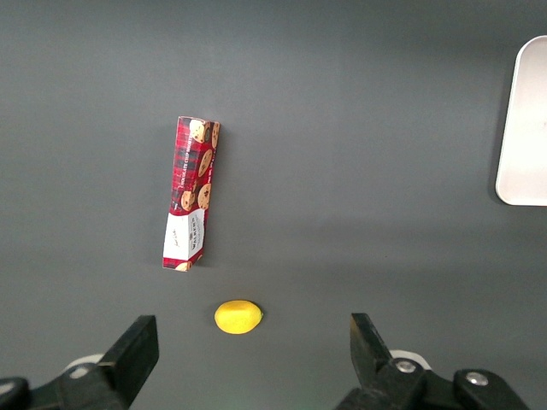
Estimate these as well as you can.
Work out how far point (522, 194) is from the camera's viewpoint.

About 55.5 centimeters

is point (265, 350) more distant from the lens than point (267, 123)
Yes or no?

Yes

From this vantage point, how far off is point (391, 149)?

About 54.5 centimeters

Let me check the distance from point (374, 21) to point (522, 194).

About 37.6 centimeters

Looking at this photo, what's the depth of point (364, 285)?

About 59.4 centimeters

